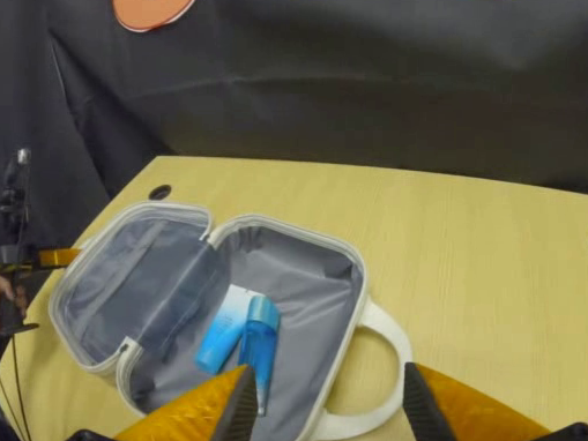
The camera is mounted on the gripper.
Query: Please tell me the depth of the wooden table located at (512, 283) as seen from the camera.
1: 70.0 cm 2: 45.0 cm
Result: 2
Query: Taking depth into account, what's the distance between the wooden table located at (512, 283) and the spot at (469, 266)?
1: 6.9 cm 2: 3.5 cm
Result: 1
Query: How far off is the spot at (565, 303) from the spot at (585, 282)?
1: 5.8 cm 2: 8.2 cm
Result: 1
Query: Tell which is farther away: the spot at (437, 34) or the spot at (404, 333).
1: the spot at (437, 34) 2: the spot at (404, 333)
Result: 1
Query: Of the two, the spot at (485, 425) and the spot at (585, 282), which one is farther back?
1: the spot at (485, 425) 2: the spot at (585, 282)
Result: 2
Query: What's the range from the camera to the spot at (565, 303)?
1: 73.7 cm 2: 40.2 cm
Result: 2
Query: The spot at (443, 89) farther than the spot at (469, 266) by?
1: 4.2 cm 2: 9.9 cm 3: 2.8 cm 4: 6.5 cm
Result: 2
